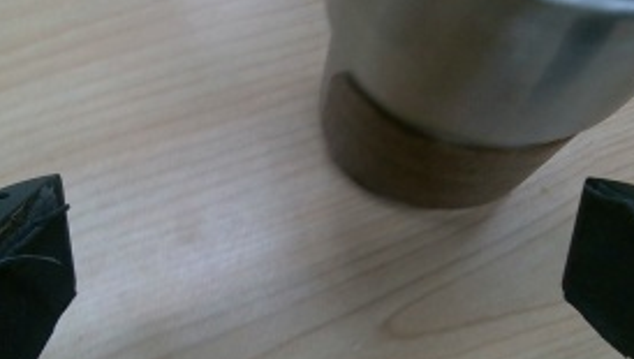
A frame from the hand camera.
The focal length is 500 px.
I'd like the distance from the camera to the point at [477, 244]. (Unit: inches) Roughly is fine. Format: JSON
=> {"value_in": 6}
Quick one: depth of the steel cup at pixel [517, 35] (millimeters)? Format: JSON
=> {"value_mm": 77}
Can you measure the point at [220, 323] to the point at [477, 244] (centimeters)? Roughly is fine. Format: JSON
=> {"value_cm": 7}
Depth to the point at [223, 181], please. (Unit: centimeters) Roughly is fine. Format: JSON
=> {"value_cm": 15}
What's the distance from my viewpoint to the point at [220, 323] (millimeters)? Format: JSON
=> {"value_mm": 129}
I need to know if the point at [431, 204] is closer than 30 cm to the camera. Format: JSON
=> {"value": true}
